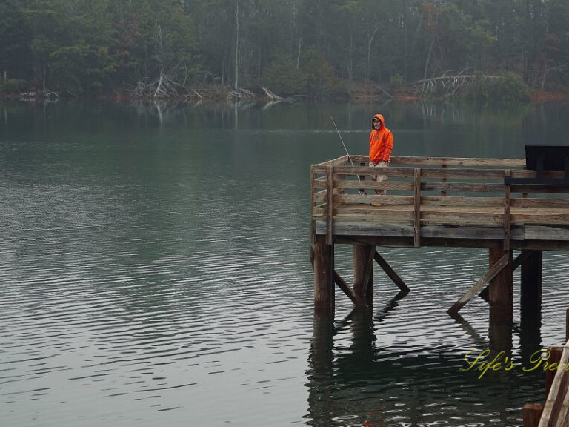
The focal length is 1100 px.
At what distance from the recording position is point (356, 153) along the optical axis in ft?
198

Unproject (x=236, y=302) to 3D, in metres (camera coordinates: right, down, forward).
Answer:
(-0.99, 1.84, 22.92)

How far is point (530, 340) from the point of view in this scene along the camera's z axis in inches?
794

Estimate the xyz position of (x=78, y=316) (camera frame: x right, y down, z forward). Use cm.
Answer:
(-403, 201, 2169)

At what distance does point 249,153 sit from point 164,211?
24.3 metres

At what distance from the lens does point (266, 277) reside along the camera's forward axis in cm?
2551

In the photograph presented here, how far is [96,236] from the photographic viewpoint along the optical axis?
104ft

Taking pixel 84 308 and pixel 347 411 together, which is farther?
pixel 84 308

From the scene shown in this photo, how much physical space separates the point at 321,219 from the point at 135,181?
87.9 ft

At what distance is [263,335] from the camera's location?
66.9 feet

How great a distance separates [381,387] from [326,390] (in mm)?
896

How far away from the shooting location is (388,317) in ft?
71.7

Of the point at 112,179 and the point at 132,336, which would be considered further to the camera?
the point at 112,179

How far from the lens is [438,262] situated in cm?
2750

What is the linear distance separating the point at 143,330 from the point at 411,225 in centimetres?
535

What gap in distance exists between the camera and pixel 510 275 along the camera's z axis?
2092 cm

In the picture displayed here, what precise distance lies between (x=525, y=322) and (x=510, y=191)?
305 centimetres

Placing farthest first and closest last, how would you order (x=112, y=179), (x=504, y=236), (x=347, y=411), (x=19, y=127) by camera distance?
(x=19, y=127)
(x=112, y=179)
(x=504, y=236)
(x=347, y=411)

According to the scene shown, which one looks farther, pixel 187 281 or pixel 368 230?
pixel 187 281

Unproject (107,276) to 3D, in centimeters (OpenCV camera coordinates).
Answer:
(-409, 146, 2560)

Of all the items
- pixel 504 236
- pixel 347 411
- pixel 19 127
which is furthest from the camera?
pixel 19 127

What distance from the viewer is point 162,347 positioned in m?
19.5

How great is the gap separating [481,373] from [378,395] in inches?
82.2
